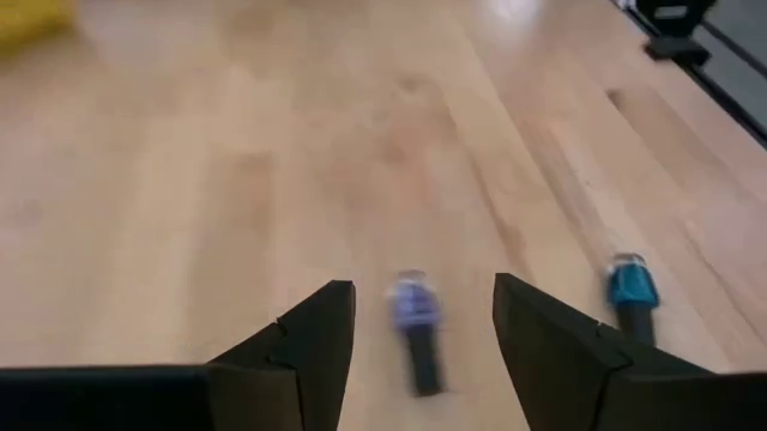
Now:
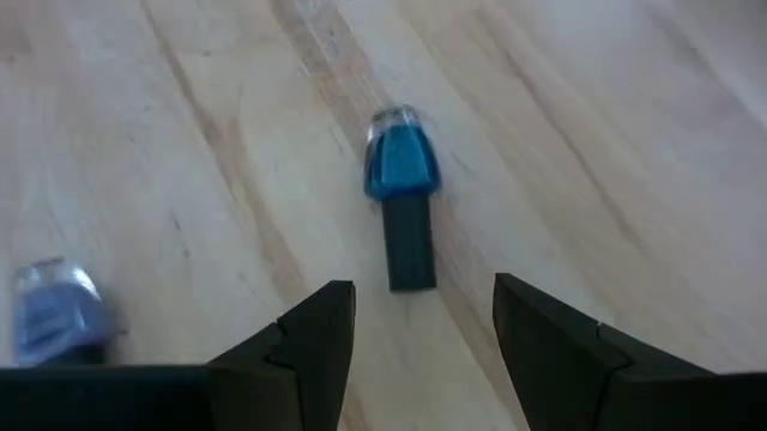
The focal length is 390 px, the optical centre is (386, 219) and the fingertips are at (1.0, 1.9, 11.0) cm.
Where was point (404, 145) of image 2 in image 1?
[636, 276]
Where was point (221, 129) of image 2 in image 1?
[510, 234]
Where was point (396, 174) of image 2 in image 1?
[631, 290]
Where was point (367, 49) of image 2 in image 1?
[602, 217]
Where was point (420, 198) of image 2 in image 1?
[646, 308]
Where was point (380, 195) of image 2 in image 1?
[617, 301]
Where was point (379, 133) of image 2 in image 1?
[616, 266]
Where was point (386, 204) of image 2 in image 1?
[621, 306]
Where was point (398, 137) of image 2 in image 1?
[631, 271]
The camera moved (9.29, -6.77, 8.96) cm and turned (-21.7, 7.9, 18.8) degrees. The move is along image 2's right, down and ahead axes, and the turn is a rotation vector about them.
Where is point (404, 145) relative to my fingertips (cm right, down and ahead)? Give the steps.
Same point in image 1: (636, 276)
Lens distortion: small
Corrected for the turn = (636, 276) rotated by (21.7, -7.9, -18.8) degrees = (558, 55)
Parallax in x = 558 − 404 = 154 px
Pixels from centre = 558 − 386 = 172 px
Depth = (focal length × move right − pixels from centre × move ahead) ÷ parallax = (390 × 9.29 − 172 × 8.96) ÷ 154 = (3623.1 − 1541.12) ÷ 154 = 2081.98 ÷ 154 = 13.5 cm
Right of the camera = (x − centre x) × depth ÷ focal length = (404 − 386) × 13.5 ÷ 390 = 0.6 cm
Down from the camera = (y − centre y) × depth ÷ focal length = (145 − 219) × 13.5 ÷ 390 = -2.6 cm
From the fingertips = (right, down, depth) − fingertips = (0.6, -2.6, 13.5) − (1.0, 1.9, 11.0) = (-0.4, -4.5, 2.5) cm
Between the fingers? no
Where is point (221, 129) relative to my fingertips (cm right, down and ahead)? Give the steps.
Same point in image 1: (510, 234)
Lens distortion: small
Corrected for the turn = (510, 234) rotated by (21.7, -7.9, -18.8) degrees = (434, 51)
Parallax in x = 434 − 221 = 213 px
Pixels from centre = 434 − 386 = 48 px
Depth = (focal length × move right − pixels from centre × move ahead) ÷ parallax = (390 × 9.29 − 48 × 8.96) ÷ 213 = (3623.1 − 430.08) ÷ 213 = 3193.02 ÷ 213 = 15.0 cm
Right of the camera = (x − centre x) × depth ÷ focal length = (221 − 386) × 15.0 ÷ 390 = -6.3 cm
Down from the camera = (y − centre y) × depth ÷ focal length = (129 − 219) × 15.0 ÷ 390 = -3.5 cm
From the fingertips = (right, down, depth) − fingertips = (-6.3, -3.5, 15.0) − (1.0, 1.9, 11.0) = (-7.3, -5.4, 4.0) cm
Between the fingers? no
